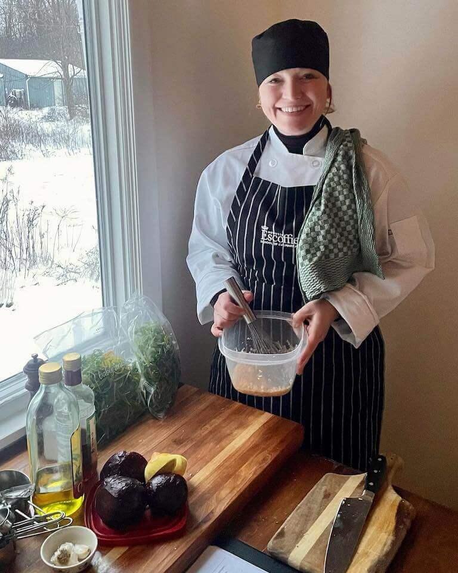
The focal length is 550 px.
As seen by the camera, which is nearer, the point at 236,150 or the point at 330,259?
the point at 330,259

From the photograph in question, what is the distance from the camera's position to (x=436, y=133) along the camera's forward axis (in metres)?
1.36

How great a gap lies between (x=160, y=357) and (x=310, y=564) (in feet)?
1.58

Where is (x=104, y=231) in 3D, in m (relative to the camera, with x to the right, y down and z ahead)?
(-0.28, -0.12, 1.24)

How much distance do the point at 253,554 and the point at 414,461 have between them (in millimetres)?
974

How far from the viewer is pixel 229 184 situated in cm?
122

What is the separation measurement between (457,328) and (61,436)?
41.6 inches

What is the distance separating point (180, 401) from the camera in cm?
115

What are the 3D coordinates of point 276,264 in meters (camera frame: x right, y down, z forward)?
(0.10, -0.05, 1.15)

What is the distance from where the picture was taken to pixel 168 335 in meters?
1.13

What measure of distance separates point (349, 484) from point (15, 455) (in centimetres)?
58

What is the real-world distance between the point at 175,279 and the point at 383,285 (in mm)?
535

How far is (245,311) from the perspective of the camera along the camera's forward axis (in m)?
1.04

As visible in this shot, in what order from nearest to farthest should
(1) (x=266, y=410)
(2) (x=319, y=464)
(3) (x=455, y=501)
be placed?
(2) (x=319, y=464) < (1) (x=266, y=410) < (3) (x=455, y=501)

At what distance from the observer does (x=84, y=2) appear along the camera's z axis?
3.57 ft

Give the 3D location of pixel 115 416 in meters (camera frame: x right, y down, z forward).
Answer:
(-0.21, 0.24, 1.02)

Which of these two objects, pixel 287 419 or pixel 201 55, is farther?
pixel 201 55

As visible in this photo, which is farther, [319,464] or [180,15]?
[180,15]

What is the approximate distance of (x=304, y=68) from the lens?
107 cm

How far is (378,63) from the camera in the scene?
1.41 m

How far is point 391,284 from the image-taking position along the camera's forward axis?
1.08 metres

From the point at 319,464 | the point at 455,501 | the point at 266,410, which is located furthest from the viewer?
the point at 455,501

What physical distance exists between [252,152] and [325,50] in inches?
10.2
